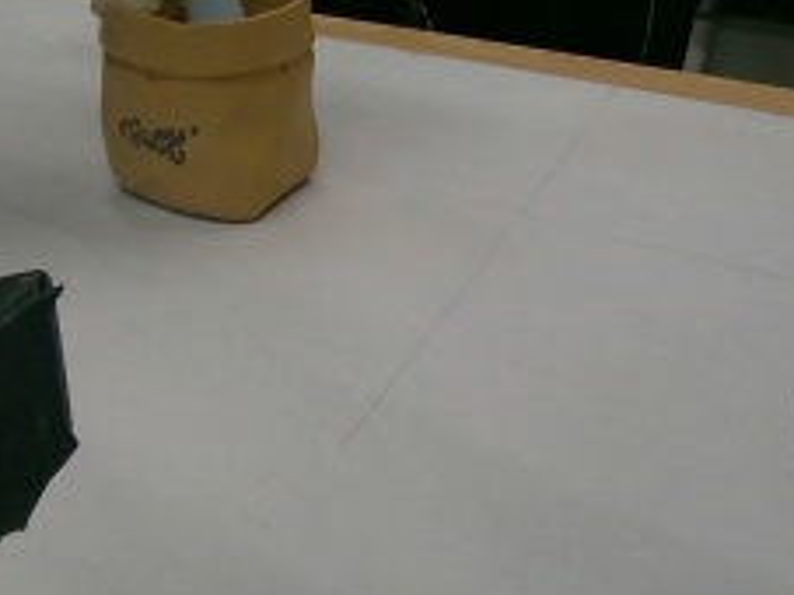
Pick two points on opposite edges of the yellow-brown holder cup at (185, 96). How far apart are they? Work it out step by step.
Actual span ≈ 7.6 cm
Edge pixels: (101, 99), (308, 92)
Span in the image = √((308 - 101)² + (99 - 92)²) = 207 px
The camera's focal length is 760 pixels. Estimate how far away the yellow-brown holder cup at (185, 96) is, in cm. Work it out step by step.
Distance from the camera = focal length · actual span / span in the image = 760 · 7.6 / 207 = 27.9 cm
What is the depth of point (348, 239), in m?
0.279
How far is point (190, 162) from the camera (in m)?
0.274
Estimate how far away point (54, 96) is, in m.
0.399
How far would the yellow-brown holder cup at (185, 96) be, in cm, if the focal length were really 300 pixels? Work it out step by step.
Distance from the camera = focal length · actual span / span in the image = 300 · 7.6 / 207 = 11.0 cm
